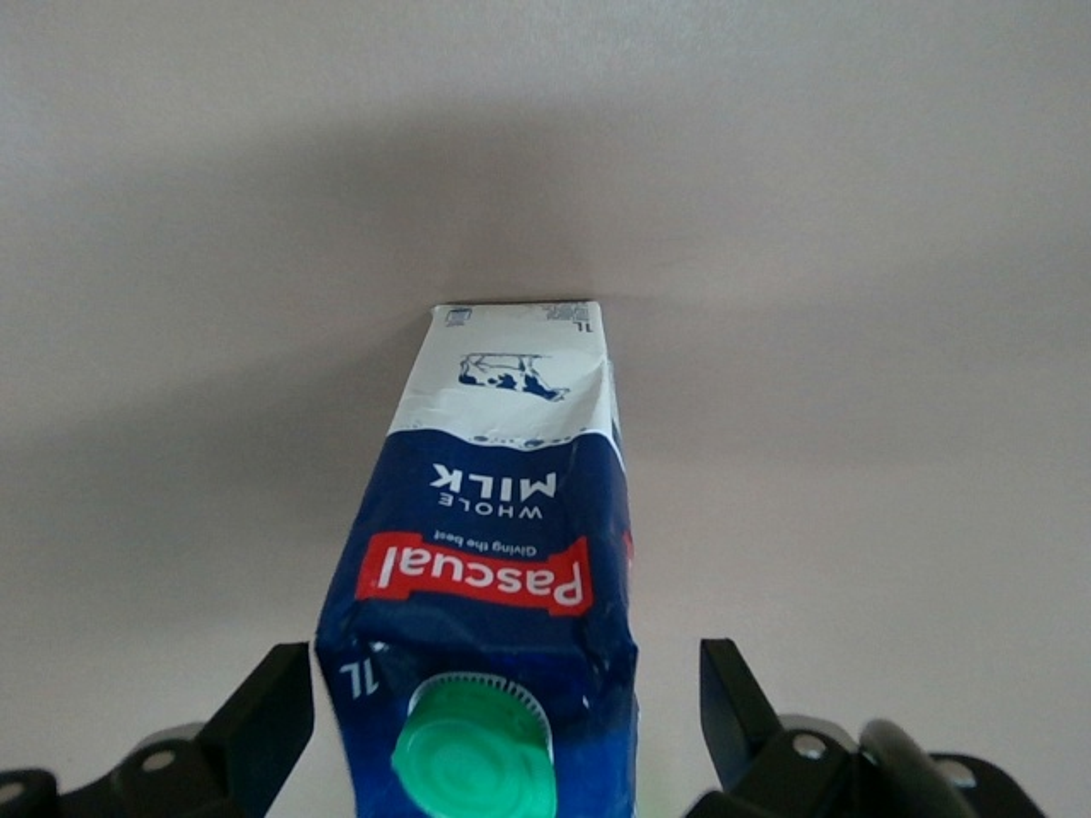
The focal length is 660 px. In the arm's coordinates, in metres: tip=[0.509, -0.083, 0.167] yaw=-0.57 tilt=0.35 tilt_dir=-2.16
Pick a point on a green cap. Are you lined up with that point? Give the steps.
Green cap: at (474, 745)
Where the gripper would land: (506, 651)
Gap right in the picture: about -0.004 m
Gap up in the picture: about 0.012 m (as if seen from straight overhead; perspective puts the point's pixel below the landing spot)
Picture right, in the arm's axes = (cos(yaw), sin(yaw)) = (cos(-0.57), sin(-0.57)) = (0.842, -0.540)
Picture up, in the arm's axes = (-sin(yaw), cos(yaw)) = (0.540, 0.842)
Move = gap right * picture right + gap up * picture up = -0.004 * (0.842, -0.540) + 0.012 * (0.540, 0.842) = (0.003, 0.012) m
Target = tip + move = (0.509, -0.083) + (0.003, 0.012) = (0.512, -0.071) m
Distance to move = sqrt(0.003^2 + 0.012^2) = 0.012 m
Lined up (within 0.02 m)? 0.012 < 0.02, so yes
